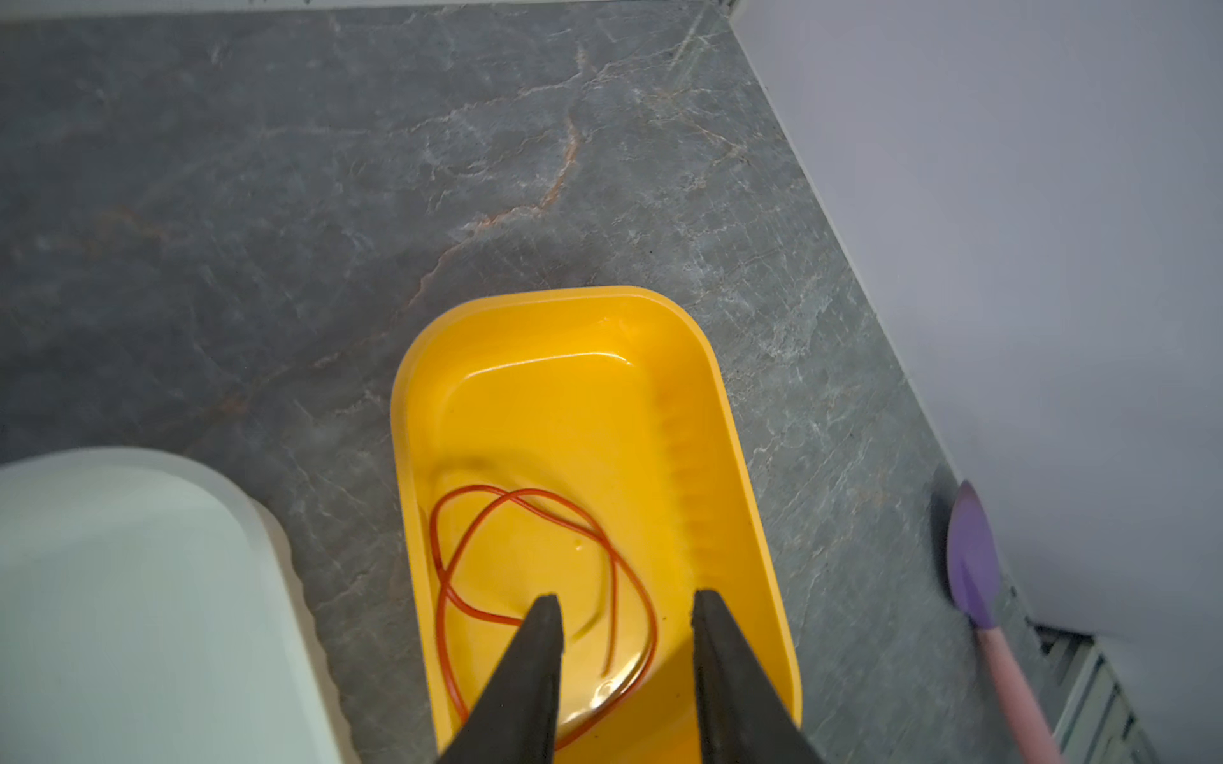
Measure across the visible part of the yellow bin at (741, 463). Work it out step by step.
Physical size ≈ 16.5 cm
Edge pixels: (410, 558), (756, 505)
Size in the image = √((756 − 410)² + (558 − 505)²) = 350 px
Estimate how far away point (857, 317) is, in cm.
39.6
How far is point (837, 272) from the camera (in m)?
0.400
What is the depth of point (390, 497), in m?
0.222
